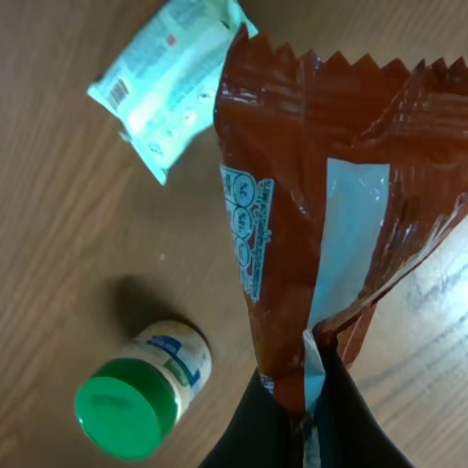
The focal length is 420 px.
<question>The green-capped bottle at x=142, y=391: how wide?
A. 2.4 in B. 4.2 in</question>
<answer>A</answer>
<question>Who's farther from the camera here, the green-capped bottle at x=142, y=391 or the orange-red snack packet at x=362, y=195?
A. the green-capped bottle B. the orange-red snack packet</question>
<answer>A</answer>
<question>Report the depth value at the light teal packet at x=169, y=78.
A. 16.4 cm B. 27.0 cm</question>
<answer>B</answer>
